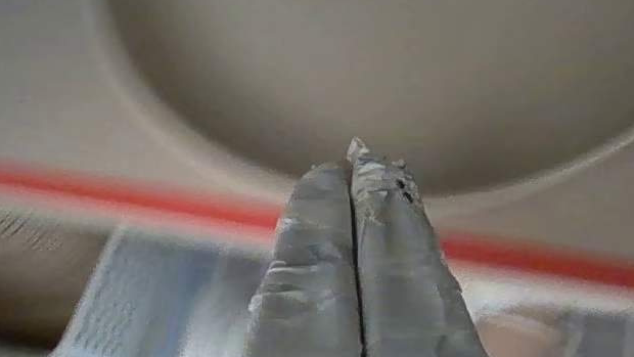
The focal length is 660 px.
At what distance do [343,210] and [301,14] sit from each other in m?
0.137

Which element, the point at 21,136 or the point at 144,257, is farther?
the point at 144,257

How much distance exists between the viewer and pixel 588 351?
0.390m

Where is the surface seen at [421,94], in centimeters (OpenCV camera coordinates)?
(3.3, -2.7, 21.6)

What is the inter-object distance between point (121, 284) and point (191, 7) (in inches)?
11.57

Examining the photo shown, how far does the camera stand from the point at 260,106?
0.720ft

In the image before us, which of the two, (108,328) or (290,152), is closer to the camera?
(290,152)

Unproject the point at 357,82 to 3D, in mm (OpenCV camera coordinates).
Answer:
(13, -32, 222)

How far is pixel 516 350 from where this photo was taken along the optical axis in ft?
1.317

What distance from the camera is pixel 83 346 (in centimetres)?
44.9

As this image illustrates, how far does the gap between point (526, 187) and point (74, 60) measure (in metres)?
0.165

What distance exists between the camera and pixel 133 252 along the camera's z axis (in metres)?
0.479

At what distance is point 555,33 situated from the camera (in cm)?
21.7

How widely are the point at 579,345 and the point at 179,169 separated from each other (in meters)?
0.286

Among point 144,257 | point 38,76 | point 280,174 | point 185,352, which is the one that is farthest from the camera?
point 144,257

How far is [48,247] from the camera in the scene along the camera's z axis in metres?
0.431

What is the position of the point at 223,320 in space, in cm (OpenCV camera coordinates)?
(-5.9, 8.9, 40.8)

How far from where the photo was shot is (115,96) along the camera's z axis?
0.769 feet

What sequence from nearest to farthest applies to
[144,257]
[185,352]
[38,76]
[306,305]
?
1. [306,305]
2. [38,76]
3. [185,352]
4. [144,257]

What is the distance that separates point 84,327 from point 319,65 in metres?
0.303

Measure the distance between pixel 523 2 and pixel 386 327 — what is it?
169 mm

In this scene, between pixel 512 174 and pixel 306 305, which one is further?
pixel 512 174

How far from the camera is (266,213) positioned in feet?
0.687
